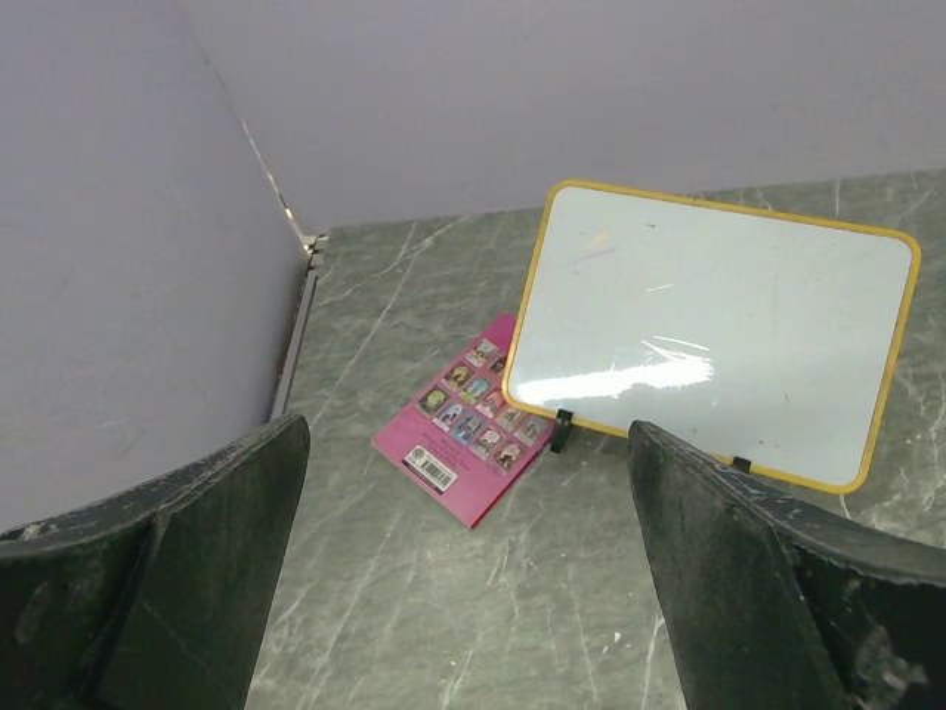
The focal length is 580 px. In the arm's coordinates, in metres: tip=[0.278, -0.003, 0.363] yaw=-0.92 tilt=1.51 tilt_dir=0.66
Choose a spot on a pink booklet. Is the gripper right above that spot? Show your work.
Pink booklet: at (458, 440)
Going straight down, the gripper lands at: (537, 665)
Offset right in the picture ≈ -0.062 m
Offset up in the picture ≈ 0.189 m
Picture right, in the arm's axes = (cos(yaw), sin(yaw)) = (cos(-0.92), sin(-0.92)) = (0.606, -0.796)
Picture up, in the arm's axes = (-sin(yaw), cos(yaw)) = (0.796, 0.606)
Move = offset right × picture right + offset up × picture up = -0.062 × (0.606, -0.796) + 0.189 × (0.796, 0.606) = (0.113, 0.164) m
Goal = tip + move = (0.278, -0.003) + (0.113, 0.164) = (0.391, 0.161) m
Distance to move = √(0.113² + 0.164²) = 0.199 m
Lined up (within 0.02 m)? 0.199 ≥ 0.02, so no
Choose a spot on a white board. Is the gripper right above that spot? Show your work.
White board: at (741, 329)
Going straight down, the gripper lands at: (537, 665)
Offset right in the picture ≈ 0.184 m
Offset up in the picture ≈ 0.232 m
Picture right, in the arm's axes = (cos(yaw), sin(yaw)) = (cos(-0.92), sin(-0.92)) = (0.606, -0.796)
Picture up, in the arm's axes = (-sin(yaw), cos(yaw)) = (0.796, 0.606)
Move = offset right × picture right + offset up × picture up = 0.184 × (0.606, -0.796) + 0.232 × (0.796, 0.606) = (0.296, -0.006) m
Goal = tip + move = (0.278, -0.003) + (0.296, -0.006) = (0.574, -0.009) m
Distance to move = √(0.296² + (-0.006)²) = 0.296 m
Lined up (within 0.02 m)? 0.296 ≥ 0.02, so no
